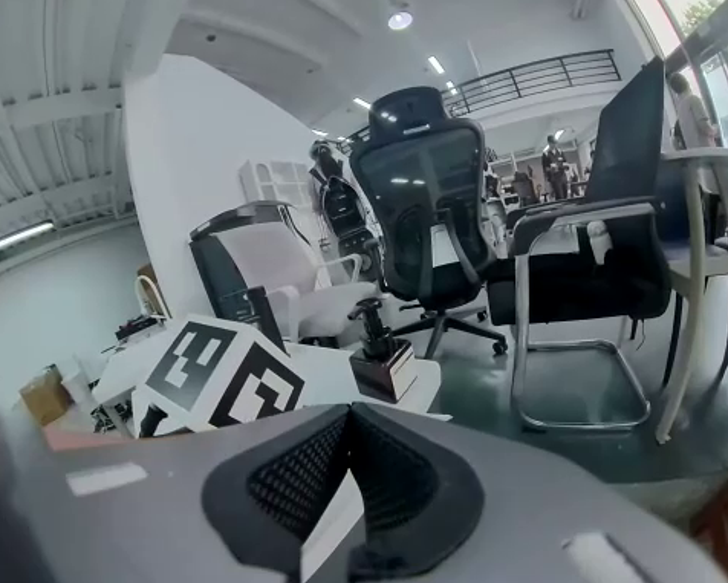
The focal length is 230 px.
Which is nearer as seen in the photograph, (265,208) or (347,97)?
(265,208)

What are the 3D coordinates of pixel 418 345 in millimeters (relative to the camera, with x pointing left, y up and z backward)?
(-293, -287, -1212)

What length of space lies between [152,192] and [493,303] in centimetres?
186.7

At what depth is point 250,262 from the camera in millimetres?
963

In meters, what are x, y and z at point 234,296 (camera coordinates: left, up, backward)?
(0.782, -0.029, -1.277)

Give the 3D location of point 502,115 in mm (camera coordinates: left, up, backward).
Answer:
(-2783, 3453, -3554)

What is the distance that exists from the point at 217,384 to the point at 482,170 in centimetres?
98.2

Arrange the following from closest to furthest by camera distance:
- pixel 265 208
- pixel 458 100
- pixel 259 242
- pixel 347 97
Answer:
pixel 259 242, pixel 265 208, pixel 458 100, pixel 347 97

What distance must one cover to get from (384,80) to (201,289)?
6.367 meters

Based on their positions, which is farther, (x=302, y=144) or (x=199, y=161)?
(x=302, y=144)

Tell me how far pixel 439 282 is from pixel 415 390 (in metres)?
0.619

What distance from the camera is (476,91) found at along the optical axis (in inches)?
144.71

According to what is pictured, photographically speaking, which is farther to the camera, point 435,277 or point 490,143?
point 490,143

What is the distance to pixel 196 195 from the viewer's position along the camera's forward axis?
1.860 m

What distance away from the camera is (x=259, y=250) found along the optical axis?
3.424 feet

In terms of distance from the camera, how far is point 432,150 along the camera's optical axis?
2.373ft

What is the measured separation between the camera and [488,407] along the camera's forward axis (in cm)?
73.2

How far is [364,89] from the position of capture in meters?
4.865

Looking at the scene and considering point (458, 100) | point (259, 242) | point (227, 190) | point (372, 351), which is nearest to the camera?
point (372, 351)

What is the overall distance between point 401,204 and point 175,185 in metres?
1.490

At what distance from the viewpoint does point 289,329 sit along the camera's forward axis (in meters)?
0.829

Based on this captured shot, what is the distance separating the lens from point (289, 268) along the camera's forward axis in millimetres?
1162

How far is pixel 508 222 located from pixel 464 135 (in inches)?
14.86
